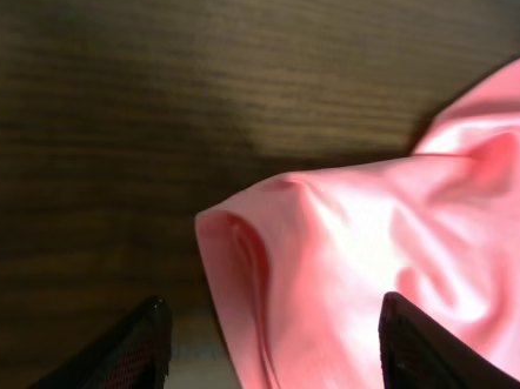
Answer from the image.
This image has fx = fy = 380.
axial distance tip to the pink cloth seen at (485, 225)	6 centimetres
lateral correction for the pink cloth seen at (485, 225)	9 centimetres right
